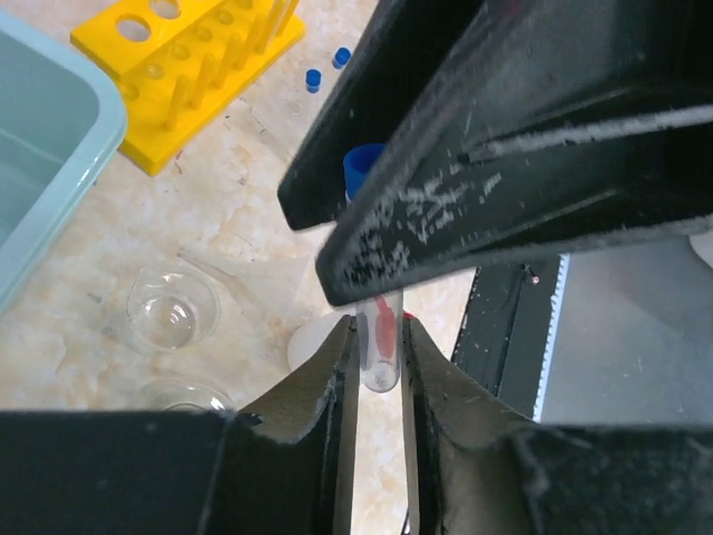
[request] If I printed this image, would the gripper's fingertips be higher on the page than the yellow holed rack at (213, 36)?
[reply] No.
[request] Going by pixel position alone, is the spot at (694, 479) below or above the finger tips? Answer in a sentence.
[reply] The spot at (694, 479) appears below the finger tips in the photo.
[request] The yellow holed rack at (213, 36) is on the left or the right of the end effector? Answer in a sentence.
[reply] In the photo, the yellow holed rack at (213, 36) is found to the left of the gripper.
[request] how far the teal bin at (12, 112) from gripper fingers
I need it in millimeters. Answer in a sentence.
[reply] The teal bin at (12, 112) is located 288 mm from the end effector's fingertips.
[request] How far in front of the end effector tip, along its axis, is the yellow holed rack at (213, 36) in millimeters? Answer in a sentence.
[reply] The axial distance from the jaws to the yellow holed rack at (213, 36) is 361 mm.
